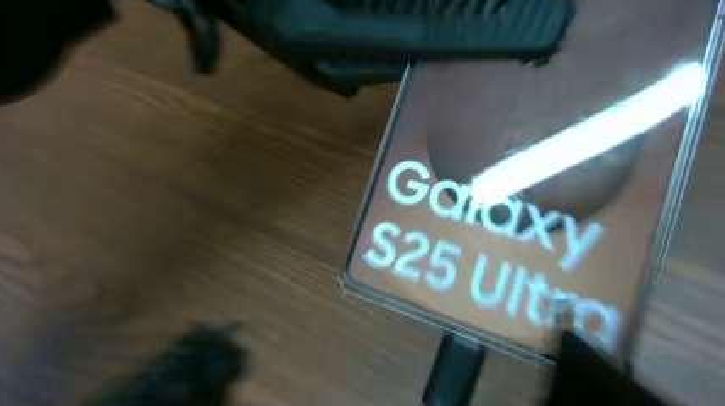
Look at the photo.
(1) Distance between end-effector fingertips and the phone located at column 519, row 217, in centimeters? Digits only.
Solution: 5.8
